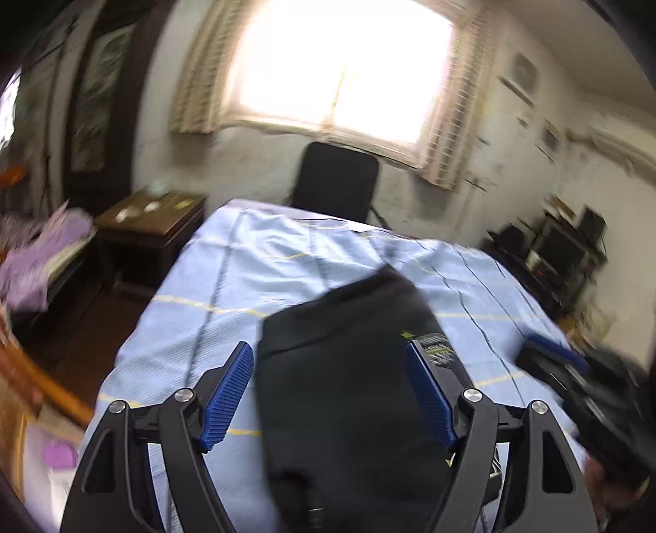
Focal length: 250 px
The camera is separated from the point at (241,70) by 929 mm.
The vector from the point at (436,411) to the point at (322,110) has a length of 1367 mm.
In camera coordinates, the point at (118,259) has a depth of 989 mm.
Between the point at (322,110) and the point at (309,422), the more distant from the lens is the point at (322,110).
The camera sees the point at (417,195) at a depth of 1369 mm.
